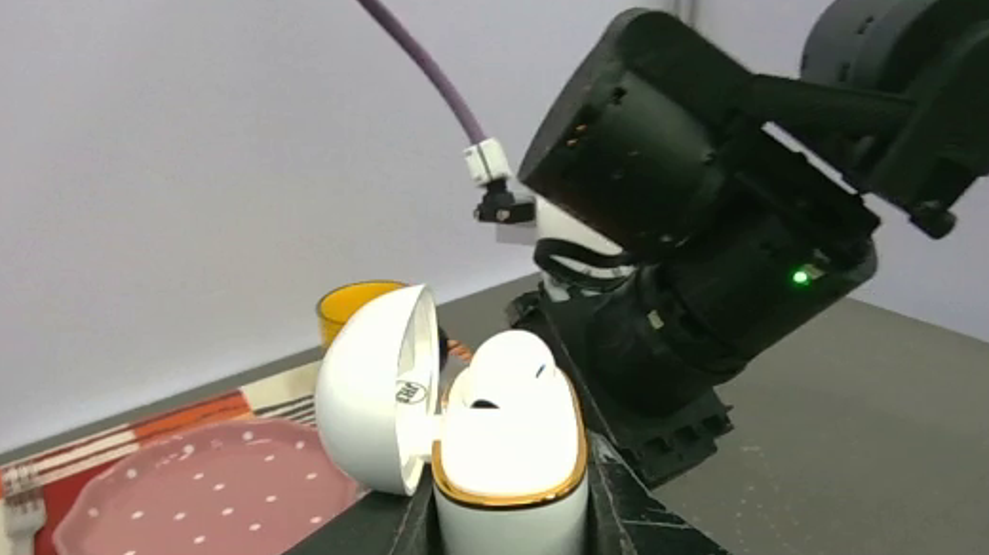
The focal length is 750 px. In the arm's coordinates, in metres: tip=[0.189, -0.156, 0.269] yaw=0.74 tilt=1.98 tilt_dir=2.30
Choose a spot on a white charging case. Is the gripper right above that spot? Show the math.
White charging case: pixel (510, 489)
Going straight down, the gripper lands: below the picture
Offset right in the picture ≈ 0.001 m
Offset up in the picture ≈ -0.045 m, ignoring height (the point only appears above the landing spot because of the viewpoint)
Picture right, in the arm's axes = (cos(yaw), sin(yaw)) = (cos(0.74), sin(0.74)) = (0.738, 0.674)
Picture up, in the arm's axes = (-sin(yaw), cos(yaw)) = (-0.674, 0.738)
Move = offset right * picture right + offset up * picture up = 0.001 * (0.738, 0.674) + (-0.045) * (-0.674, 0.738) = (0.031, -0.033) m
Goal = tip + move = (0.189, -0.156) + (0.031, -0.033) = (0.220, -0.189) m
Length of the move = sqrt(0.031^2 + (-0.033)^2) = 0.045 m
Lined up (within 0.02 m)? 0.045 >= 0.02, so no
